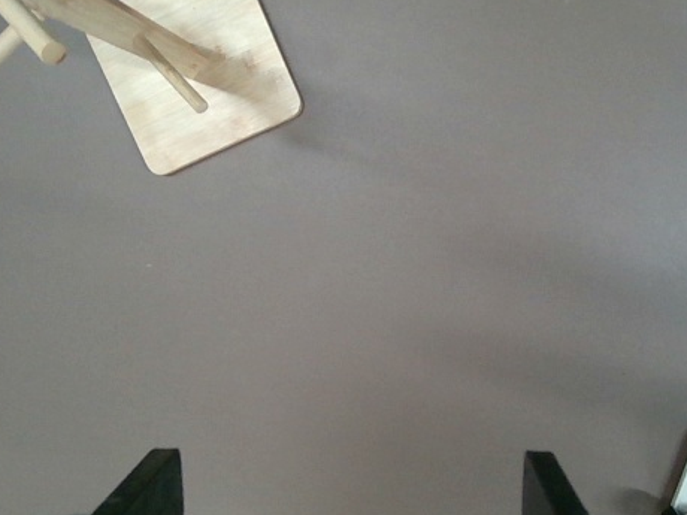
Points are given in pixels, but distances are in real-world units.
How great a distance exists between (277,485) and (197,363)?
0.501 feet

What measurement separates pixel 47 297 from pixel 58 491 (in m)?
0.212

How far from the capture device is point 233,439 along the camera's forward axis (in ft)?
1.991

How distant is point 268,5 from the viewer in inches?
21.49

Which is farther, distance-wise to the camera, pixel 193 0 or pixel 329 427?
pixel 329 427

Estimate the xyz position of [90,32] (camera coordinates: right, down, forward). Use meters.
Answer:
(-0.158, -0.142, 0.376)

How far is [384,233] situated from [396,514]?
0.965ft

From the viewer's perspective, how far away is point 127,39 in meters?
0.413

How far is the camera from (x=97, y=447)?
62.5cm

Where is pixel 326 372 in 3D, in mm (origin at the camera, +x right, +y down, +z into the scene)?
(-17, 116, 586)

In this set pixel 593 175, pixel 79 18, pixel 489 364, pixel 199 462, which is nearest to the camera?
pixel 79 18

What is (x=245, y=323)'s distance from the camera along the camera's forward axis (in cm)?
58.9

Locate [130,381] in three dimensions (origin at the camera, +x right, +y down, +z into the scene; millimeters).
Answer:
(-218, 128, 612)

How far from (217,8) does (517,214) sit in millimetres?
339

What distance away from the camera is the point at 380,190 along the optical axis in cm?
55.6

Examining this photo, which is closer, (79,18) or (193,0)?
(79,18)

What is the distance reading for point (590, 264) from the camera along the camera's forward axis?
0.541m

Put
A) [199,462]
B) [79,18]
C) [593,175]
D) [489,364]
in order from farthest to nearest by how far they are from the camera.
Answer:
[199,462] > [489,364] > [593,175] > [79,18]

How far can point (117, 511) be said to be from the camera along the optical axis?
4.80 inches

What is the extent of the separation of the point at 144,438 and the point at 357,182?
13.68 inches

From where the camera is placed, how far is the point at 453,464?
0.583 metres

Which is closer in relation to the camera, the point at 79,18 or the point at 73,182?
the point at 79,18

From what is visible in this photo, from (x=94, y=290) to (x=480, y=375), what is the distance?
0.397 m
